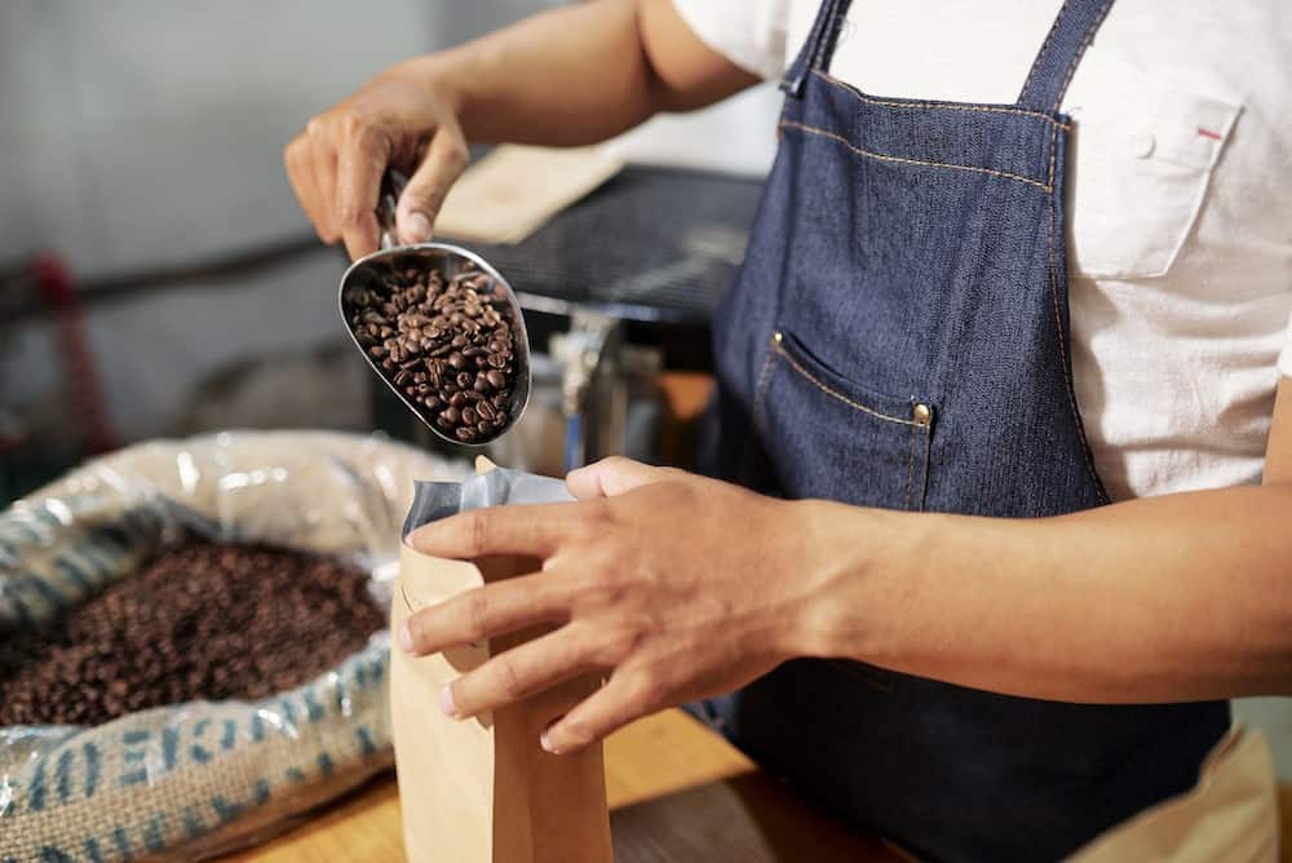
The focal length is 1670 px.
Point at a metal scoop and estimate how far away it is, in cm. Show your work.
Pixel: (448, 266)
Opposite edges: (379, 199), (518, 419)
Span in the image = √((518 − 379)² + (419 − 199)²) = 260 px
Real span ≈ 11.5 cm
Depth = focal length × real span / span in the image = 1670 × 11.5 / 260 = 73.9 cm
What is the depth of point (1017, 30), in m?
0.663
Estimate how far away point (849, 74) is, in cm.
72.2
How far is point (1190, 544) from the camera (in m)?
0.564
